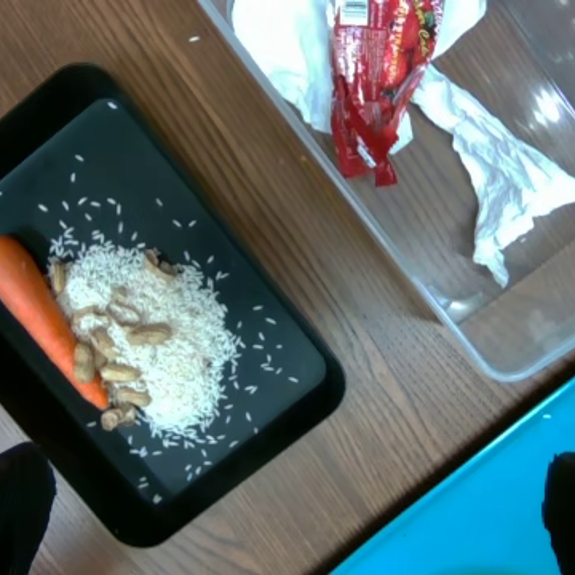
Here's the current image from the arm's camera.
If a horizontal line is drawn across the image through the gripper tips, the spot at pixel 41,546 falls below it.
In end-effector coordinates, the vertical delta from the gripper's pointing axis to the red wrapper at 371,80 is 1.9 inches up.
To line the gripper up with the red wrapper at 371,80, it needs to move 1.7 inches right.
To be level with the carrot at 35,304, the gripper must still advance 9.1 inches.
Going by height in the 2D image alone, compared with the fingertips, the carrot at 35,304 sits higher.
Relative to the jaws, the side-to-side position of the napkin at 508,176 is 5.3 inches right.
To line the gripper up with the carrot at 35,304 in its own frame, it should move 6.9 inches left and 3.4 inches down.
